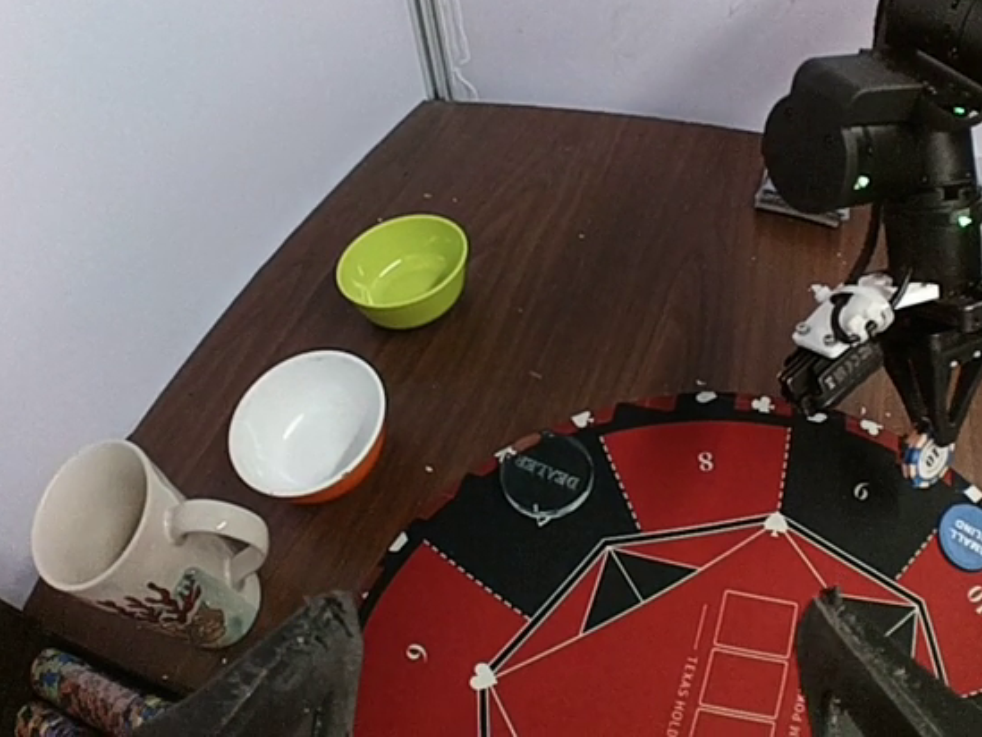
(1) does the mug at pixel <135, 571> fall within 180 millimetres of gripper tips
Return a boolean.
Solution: False
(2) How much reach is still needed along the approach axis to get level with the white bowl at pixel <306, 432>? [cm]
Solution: 26.9 centimetres.
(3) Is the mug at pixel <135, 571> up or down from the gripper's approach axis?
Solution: Go down.
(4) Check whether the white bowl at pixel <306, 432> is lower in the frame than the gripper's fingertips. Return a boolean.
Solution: False.
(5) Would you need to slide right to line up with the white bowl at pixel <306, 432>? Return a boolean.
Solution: False
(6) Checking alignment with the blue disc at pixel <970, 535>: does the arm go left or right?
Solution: Looks like right.
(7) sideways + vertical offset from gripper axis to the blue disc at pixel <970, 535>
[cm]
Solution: It's 26.3 centimetres right and 17.8 centimetres down.
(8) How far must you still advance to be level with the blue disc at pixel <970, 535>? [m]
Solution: Around 0.178 metres forward.
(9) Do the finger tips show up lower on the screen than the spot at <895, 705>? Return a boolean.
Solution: False.
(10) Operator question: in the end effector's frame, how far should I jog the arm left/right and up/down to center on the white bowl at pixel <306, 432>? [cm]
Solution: You'd move 19.9 centimetres left and 15.5 centimetres down.
